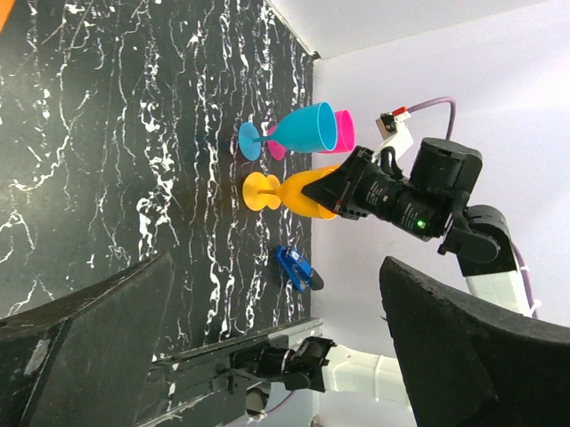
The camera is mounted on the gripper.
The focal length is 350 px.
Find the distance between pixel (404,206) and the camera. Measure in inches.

Depth: 16.9in.

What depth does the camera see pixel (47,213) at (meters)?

About 0.354m.

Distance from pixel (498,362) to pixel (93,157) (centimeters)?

Straight line: 43.2cm.

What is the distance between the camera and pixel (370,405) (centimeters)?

The depth is 83.5cm.

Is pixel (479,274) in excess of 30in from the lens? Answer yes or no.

No

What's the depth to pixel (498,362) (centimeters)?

Roughly 6.8cm from the viewpoint.

